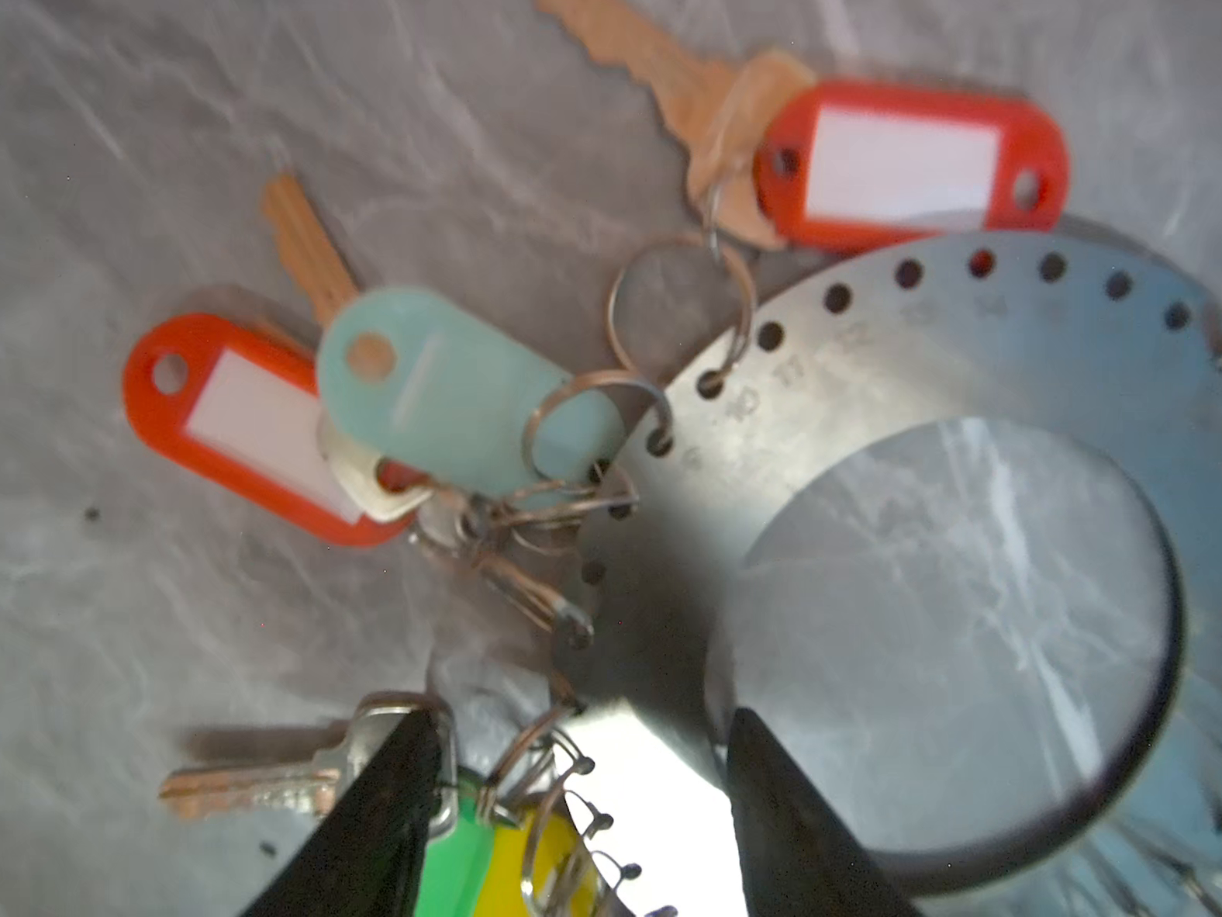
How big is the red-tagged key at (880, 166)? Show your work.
Physical span: about 4.9 cm
Edge pixels: (754, 166), (1067, 166)
Span in the image = 1067 - 754 = 313 px
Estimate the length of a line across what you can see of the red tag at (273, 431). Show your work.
Physical span: about 2.5 cm
Edge pixels: (240, 495), (310, 360)
Span in the image = sqrt((310 - 240)^2 + (495 - 360)^2) = 152 px
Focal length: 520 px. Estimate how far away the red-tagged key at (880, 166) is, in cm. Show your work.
Depth = focal length * physical span / span in the image = 520 * 4.9 / 313 = 8.1 cm
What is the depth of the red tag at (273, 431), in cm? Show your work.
Depth = focal length * physical span / span in the image = 520 * 2.5 / 152 = 8.6 cm
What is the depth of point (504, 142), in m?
0.082
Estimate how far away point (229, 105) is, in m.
0.081
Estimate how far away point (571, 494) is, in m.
0.092
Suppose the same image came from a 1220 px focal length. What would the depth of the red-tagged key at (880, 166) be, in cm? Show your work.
Depth = focal length * physical span / span in the image = 1220 * 4.9 / 313 = 19.1 cm
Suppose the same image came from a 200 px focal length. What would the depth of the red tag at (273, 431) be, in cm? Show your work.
Depth = focal length * physical span / span in the image = 200 * 2.5 / 152 = 3.3 cm
